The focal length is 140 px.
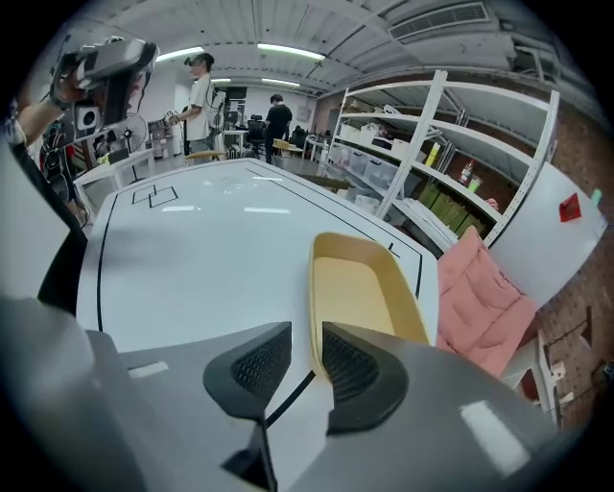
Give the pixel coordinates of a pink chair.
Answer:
[480,287]

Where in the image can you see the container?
(360, 287)

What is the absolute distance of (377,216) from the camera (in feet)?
5.29

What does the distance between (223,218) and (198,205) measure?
0.284 ft

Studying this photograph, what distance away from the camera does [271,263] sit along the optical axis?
0.684ft

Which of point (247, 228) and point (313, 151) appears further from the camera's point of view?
point (313, 151)

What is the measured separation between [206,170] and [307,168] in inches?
37.15

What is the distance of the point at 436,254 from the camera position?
137.6cm

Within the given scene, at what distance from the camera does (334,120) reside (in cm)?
307.4

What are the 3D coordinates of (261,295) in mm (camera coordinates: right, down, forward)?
(-55, 59, 170)

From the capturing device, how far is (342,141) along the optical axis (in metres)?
2.54

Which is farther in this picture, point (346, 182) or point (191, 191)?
point (346, 182)

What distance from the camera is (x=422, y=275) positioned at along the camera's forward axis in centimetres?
25.5

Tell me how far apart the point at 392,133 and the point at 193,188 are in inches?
114.74

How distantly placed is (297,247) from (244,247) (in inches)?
3.46

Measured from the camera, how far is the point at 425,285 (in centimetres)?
23.5

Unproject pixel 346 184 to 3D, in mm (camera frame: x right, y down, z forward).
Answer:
(347, -539, 1166)

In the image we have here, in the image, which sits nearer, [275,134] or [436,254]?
[436,254]

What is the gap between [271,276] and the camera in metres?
0.19
